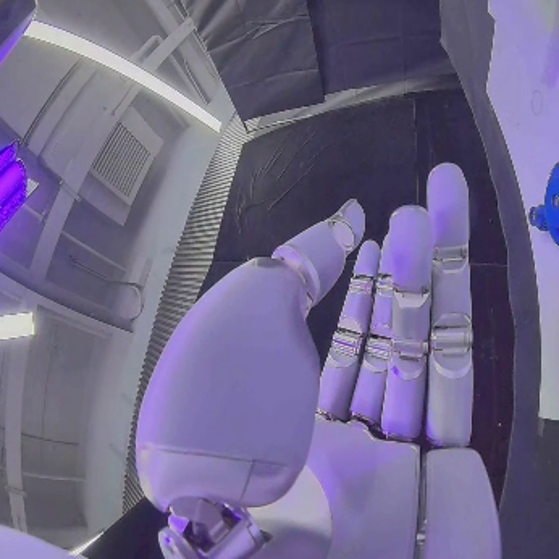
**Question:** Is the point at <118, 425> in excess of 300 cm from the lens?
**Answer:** no

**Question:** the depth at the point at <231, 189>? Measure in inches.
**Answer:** 50 in

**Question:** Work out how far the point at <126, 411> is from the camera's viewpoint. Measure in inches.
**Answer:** 52 in

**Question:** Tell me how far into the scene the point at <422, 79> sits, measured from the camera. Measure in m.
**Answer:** 0.77 m

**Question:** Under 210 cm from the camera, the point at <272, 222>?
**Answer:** yes

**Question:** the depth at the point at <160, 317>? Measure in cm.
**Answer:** 146 cm

